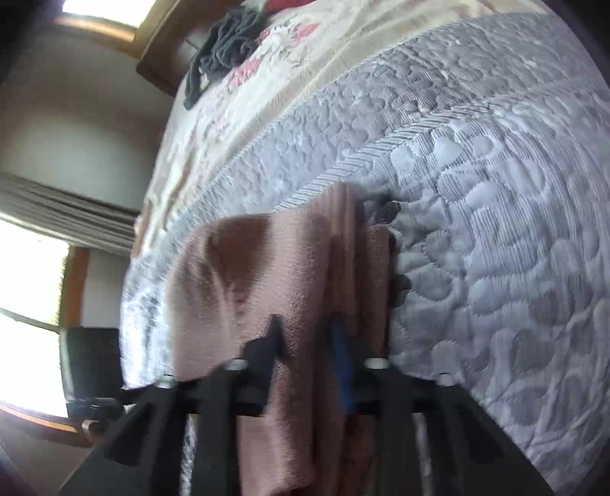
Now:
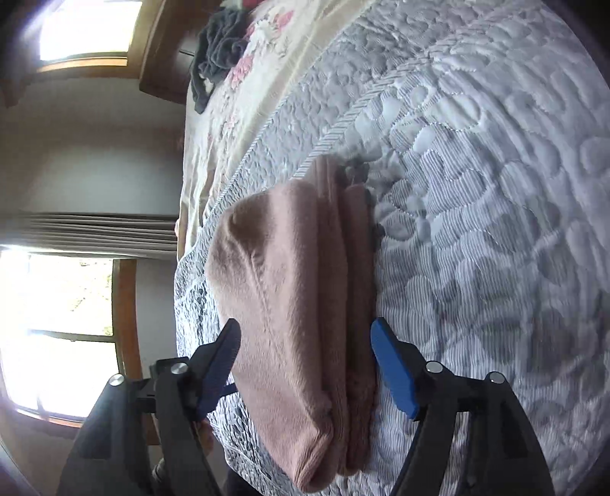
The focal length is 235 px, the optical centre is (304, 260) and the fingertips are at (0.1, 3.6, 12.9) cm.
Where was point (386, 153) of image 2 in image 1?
[429, 197]
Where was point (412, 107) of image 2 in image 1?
[474, 156]
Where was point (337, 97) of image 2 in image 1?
[368, 120]
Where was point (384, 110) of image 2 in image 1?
[435, 149]
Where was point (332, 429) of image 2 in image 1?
[314, 481]
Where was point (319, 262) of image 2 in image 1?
[322, 310]
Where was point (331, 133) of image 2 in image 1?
[355, 158]
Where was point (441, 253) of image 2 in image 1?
[478, 319]
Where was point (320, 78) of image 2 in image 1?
[346, 96]
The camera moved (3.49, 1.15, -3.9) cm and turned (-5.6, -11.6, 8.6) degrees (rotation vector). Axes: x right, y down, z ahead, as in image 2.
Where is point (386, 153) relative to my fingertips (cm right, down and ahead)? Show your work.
Same point in image 1: (429, 197)
Lens distortion: significant, but it mostly cancels in the depth
With the camera's turn undone = (429, 197) rotated by (5.6, 11.6, -8.6) degrees = (490, 135)
Disparity in x = 490 - 386 = 104 px
Pixels from centre = 490 - 304 = 186 px
Depth = (focal length * move right - pixels from centre * move ahead) / disparity = (235 * 3.49 - 186 * (-3.9)) / 104 = (820.15 - (-725.4)) / 104 = 1545.55 / 104 = 14.9 cm
Right of the camera: about 5.9 cm
Down from the camera: about -7.7 cm
From the fingertips = (right, down, depth) - fingertips = (5.9, -7.7, 14.9) - (0.1, 3.6, 12.9) = (5.8, -11.3, 2.0) cm
Between the fingers? no
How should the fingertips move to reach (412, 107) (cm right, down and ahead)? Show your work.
Same point in image 1: (474, 156)
Lens distortion: too large to triangulate
Depth by eye: about 11.4 cm
Right of the camera: about 6.8 cm
Down from the camera: about -9.7 cm
From the fingertips = (right, down, depth) - fingertips = (6.8, -9.7, 11.4) - (0.1, 3.6, 12.9) = (6.7, -13.3, -1.5) cm
Between the fingers? no
